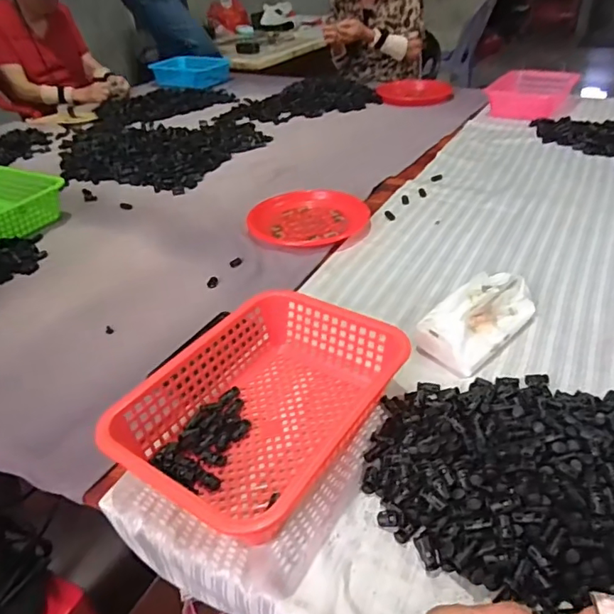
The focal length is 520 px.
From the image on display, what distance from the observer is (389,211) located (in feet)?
3.23

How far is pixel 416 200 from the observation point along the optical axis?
1.02 metres

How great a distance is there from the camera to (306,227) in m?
0.96

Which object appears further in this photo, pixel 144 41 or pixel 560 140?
pixel 144 41

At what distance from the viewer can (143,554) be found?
20.43 inches

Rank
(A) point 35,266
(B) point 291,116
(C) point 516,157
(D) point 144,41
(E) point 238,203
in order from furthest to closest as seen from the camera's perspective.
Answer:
(D) point 144,41 > (B) point 291,116 > (C) point 516,157 > (E) point 238,203 > (A) point 35,266

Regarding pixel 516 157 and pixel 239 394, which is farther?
pixel 516 157

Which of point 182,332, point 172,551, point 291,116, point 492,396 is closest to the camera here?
point 172,551

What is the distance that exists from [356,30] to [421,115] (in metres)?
0.41

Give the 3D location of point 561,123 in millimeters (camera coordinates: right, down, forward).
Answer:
(633, -456, 1294)

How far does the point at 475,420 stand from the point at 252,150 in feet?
3.17

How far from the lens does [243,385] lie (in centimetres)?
64.7

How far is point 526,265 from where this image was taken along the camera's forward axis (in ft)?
2.71

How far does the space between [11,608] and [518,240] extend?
0.90 meters

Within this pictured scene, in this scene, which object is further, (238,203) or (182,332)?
(238,203)

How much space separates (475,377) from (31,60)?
1.85m

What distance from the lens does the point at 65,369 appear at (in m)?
0.69

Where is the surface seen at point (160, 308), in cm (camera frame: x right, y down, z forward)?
(-22.1, 0.3, 78.6)

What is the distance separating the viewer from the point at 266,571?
1.509 feet

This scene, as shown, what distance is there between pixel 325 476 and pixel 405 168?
0.83 metres

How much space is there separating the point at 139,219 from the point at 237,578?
0.75 meters

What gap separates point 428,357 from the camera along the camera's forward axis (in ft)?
2.21

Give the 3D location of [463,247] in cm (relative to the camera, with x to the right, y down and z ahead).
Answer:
(26.2, -9.9, 87.2)
